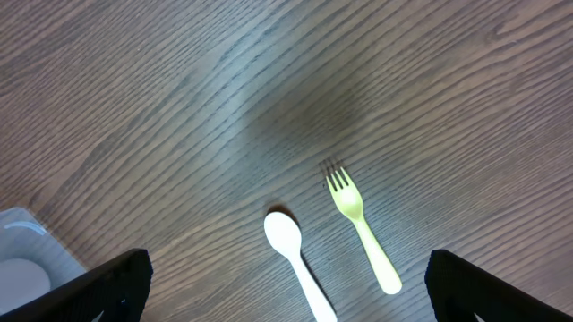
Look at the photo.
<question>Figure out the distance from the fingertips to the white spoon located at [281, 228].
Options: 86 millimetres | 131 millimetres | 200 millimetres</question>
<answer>200 millimetres</answer>
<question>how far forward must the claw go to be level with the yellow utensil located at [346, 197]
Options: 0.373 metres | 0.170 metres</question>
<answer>0.170 metres</answer>
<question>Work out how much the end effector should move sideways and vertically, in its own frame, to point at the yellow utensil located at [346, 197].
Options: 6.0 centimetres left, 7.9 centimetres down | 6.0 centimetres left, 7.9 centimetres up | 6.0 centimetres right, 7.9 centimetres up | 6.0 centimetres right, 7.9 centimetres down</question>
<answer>6.0 centimetres right, 7.9 centimetres down</answer>
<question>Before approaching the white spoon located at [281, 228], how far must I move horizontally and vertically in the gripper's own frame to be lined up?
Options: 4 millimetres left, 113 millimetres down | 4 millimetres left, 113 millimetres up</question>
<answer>4 millimetres left, 113 millimetres down</answer>
